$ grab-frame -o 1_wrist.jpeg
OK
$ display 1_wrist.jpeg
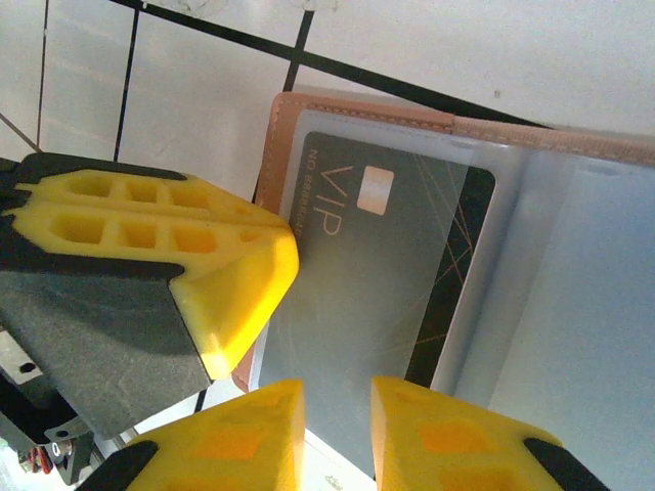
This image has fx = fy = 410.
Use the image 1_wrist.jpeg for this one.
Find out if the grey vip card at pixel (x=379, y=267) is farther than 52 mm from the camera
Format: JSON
{"estimate": true}
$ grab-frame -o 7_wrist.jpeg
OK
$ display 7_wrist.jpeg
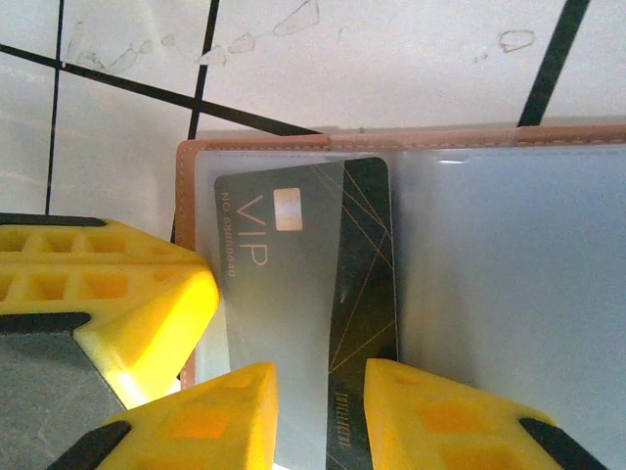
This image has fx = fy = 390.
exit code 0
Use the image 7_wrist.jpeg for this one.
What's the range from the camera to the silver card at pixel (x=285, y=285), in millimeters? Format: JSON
{"estimate_mm": 105}
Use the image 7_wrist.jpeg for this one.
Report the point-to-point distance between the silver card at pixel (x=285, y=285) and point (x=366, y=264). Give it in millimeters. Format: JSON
{"estimate_mm": 25}
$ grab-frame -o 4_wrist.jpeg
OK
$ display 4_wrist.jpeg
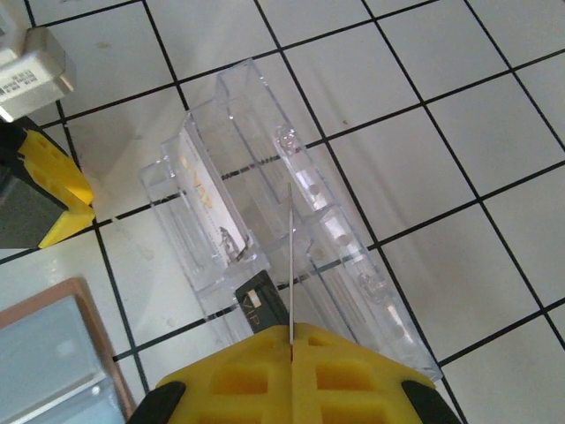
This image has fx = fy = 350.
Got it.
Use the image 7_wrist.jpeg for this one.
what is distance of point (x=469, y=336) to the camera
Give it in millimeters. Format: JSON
{"estimate_mm": 85}
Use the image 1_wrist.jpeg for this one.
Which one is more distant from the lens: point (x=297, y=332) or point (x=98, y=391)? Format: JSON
{"estimate": "point (x=297, y=332)"}
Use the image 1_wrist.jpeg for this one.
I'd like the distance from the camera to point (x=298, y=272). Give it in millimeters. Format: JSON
{"estimate_mm": 124}
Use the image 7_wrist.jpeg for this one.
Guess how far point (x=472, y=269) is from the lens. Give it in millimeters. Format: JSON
{"estimate_mm": 83}
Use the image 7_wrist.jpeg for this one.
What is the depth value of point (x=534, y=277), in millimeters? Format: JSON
{"estimate_mm": 77}
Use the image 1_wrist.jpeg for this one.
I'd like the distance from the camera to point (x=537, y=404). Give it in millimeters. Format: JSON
{"estimate_mm": 84}
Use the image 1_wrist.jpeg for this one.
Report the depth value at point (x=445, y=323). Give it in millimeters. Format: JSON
{"estimate_mm": 96}
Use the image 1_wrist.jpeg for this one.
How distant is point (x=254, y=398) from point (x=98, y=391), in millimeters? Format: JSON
{"estimate_mm": 40}
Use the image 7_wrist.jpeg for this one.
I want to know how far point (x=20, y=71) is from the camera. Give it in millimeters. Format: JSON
{"estimate_mm": 199}
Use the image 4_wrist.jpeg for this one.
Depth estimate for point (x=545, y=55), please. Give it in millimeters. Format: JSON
{"estimate_mm": 337}
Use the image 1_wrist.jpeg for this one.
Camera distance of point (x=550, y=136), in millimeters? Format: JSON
{"estimate_mm": 84}
